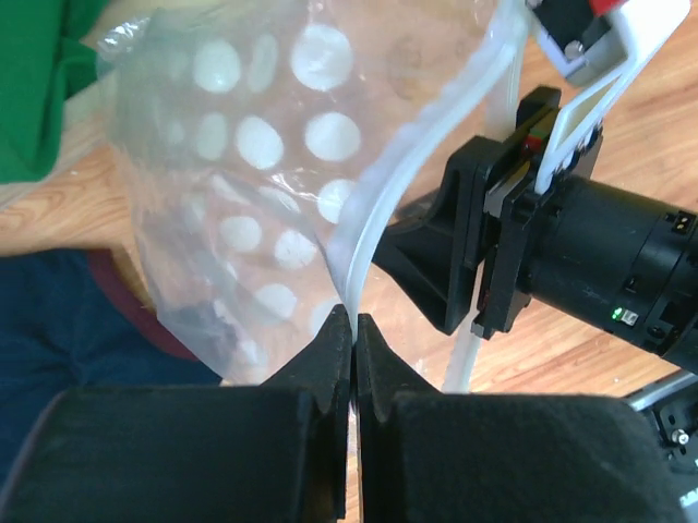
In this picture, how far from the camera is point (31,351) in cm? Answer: 33.2 cm
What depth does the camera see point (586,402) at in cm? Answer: 3.4 cm
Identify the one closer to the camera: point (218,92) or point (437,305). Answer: point (437,305)
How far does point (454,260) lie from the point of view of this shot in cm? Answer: 18.3 cm
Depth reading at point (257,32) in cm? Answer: 29.7 cm
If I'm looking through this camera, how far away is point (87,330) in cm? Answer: 34.1 cm
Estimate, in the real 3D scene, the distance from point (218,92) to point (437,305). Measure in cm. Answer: 21.6 cm
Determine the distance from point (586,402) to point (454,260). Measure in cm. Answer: 15.1 cm
